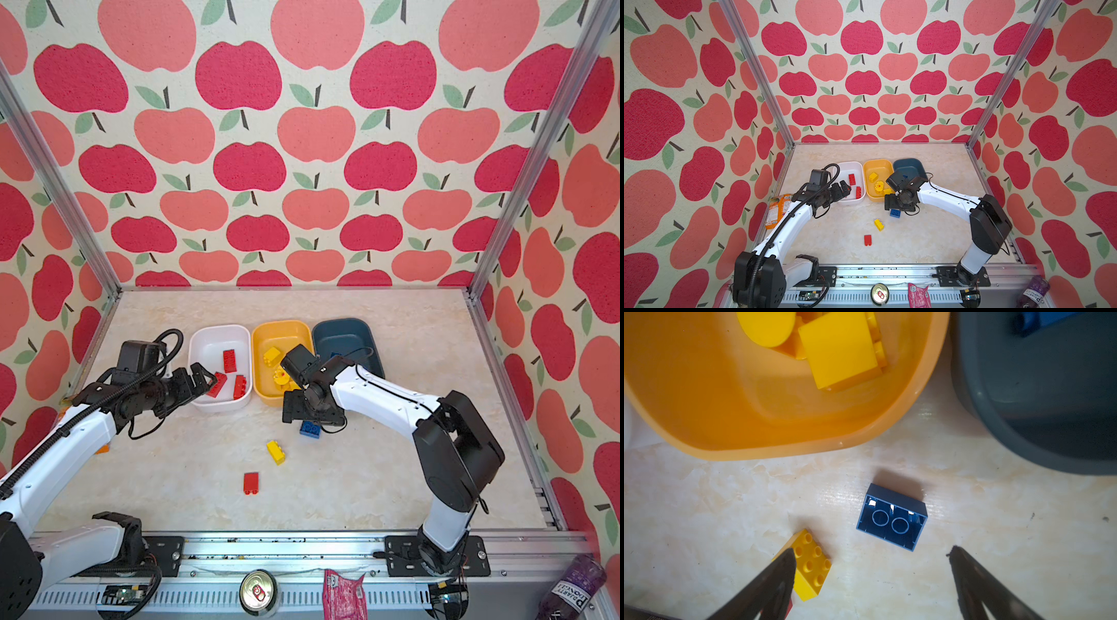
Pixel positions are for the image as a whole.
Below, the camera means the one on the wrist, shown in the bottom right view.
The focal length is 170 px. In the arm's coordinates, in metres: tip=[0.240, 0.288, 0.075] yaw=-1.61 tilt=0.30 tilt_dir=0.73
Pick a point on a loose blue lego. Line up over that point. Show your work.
Loose blue lego: pixel (892, 517)
Spot straight below the gripper: (882, 514)
Error right in the picture ≈ 0.007 m
Error up in the picture ≈ -0.004 m
Picture right, in the arm's axes = (cos(yaw), sin(yaw)) = (cos(-1.61), sin(-1.61)) = (-0.039, -0.999)
Picture up, in the arm's axes = (-sin(yaw), cos(yaw)) = (0.999, -0.039)
Move = error right * picture right + error up * picture up = 0.007 * (-0.039, -0.999) + (-0.004) * (0.999, -0.039) = (-0.004, -0.007) m
Goal = tip + move = (0.240, 0.288) + (-0.004, -0.007) = (0.236, 0.281) m
Distance to move = sqrt((-0.004)^2 + (-0.007)^2) = 0.008 m
Already lined up (within 0.02 m)? 0.008 < 0.02, so yes
